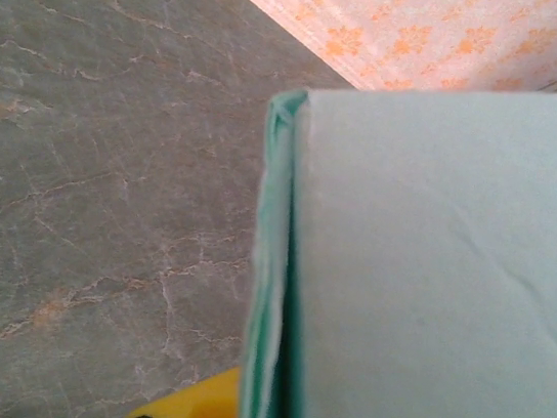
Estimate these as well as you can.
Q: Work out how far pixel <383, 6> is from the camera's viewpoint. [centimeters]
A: Around 47 cm.
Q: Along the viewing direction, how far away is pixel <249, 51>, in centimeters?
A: Around 40 cm.
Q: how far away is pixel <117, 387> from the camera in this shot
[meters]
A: Around 0.19 m.
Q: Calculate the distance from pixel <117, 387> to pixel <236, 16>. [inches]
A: Around 14 in.
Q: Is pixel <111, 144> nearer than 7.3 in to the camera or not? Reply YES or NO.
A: NO.
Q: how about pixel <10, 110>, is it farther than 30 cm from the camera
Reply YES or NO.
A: NO.
